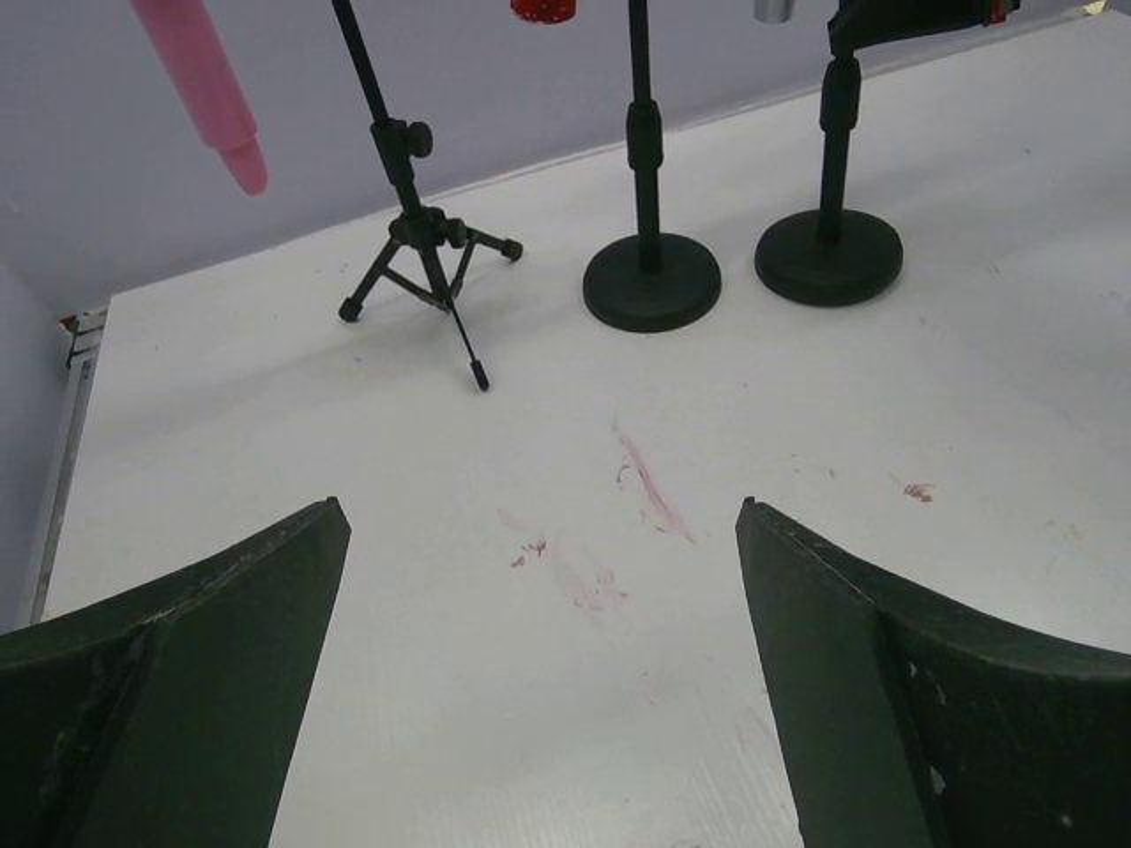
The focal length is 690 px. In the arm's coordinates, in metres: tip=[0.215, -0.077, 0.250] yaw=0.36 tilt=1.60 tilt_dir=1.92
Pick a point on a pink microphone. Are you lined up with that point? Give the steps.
Pink microphone: pixel (195, 62)
Spot straight below the gripper: (625, 800)
Gap right in the picture ≈ -0.191 m
Gap up in the picture ≈ 0.303 m
Picture right, in the arm's axes = (cos(yaw), sin(yaw)) = (cos(0.36), sin(0.36)) = (0.936, 0.352)
Picture up, in the arm's axes = (-sin(yaw), cos(yaw)) = (-0.352, 0.936)
Move = gap right · picture right + gap up · picture up = -0.191 · (0.936, 0.352) + 0.303 · (-0.352, 0.936) = (-0.285, 0.216) m
New position = tip + move = (0.215, -0.077) + (-0.285, 0.216) = (-0.070, 0.139) m
Distance to move = √((-0.285)² + 0.216²) = 0.358 m
Lined up (within 0.02 m)? 0.358 ≥ 0.02, so no
